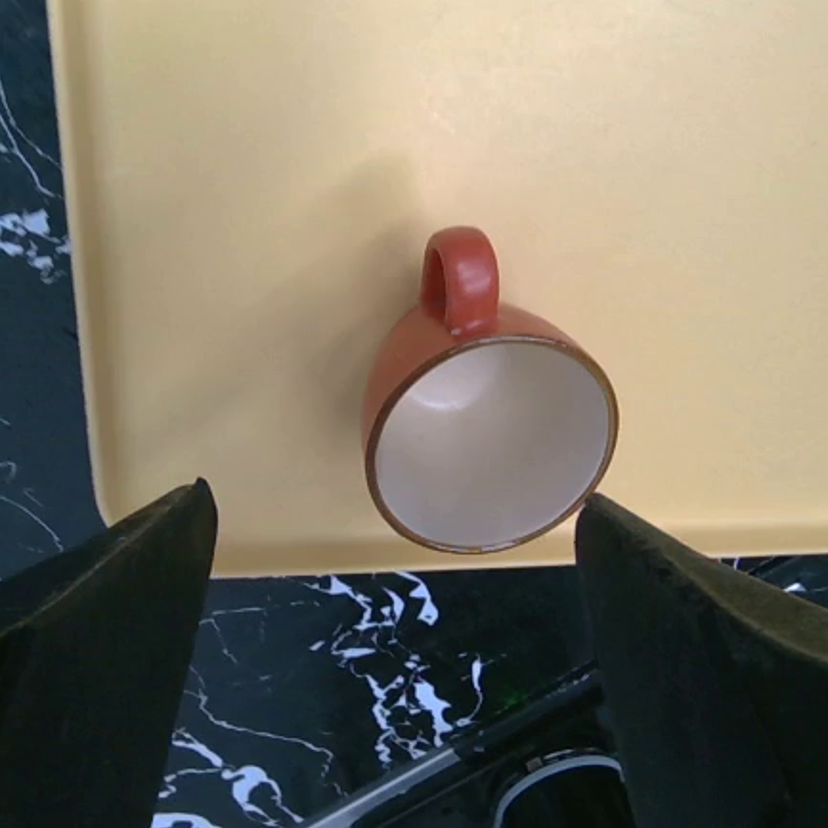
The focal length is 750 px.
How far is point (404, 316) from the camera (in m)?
0.21
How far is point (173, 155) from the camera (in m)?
0.19
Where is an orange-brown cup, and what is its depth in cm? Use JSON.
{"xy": [486, 410], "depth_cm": 22.0}
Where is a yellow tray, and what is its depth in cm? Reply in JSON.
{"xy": [739, 159], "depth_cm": 21.5}
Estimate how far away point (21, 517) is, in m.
0.24
